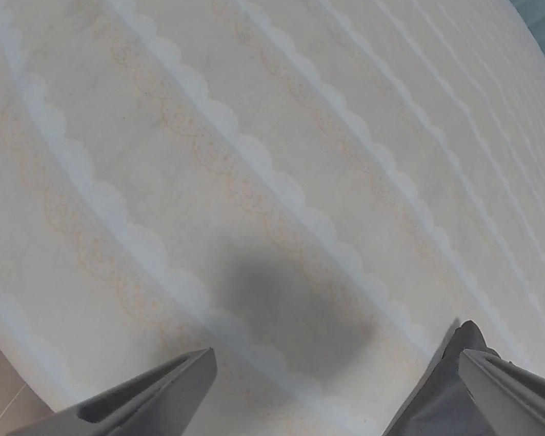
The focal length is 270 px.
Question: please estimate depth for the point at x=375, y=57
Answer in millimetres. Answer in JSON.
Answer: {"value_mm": 206}

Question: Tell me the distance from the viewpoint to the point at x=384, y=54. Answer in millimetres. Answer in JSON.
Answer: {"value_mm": 211}

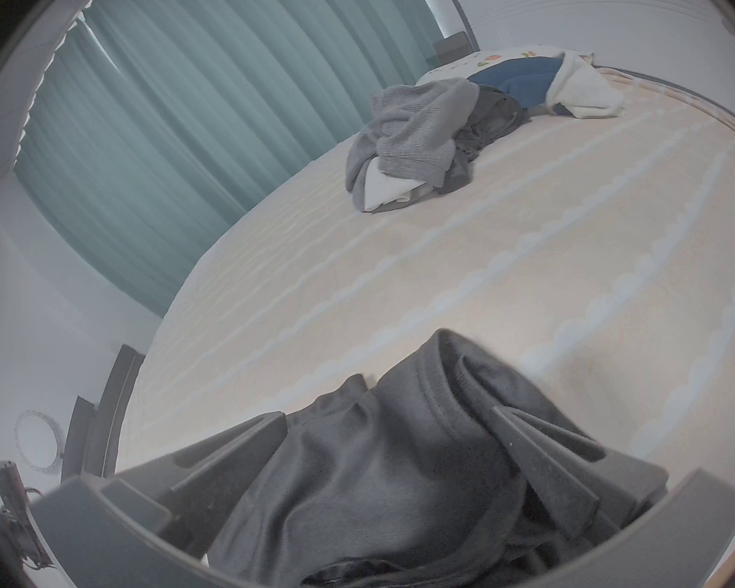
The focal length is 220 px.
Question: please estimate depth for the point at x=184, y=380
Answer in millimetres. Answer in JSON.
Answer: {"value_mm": 356}

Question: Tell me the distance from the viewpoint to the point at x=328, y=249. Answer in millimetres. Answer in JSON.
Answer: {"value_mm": 315}

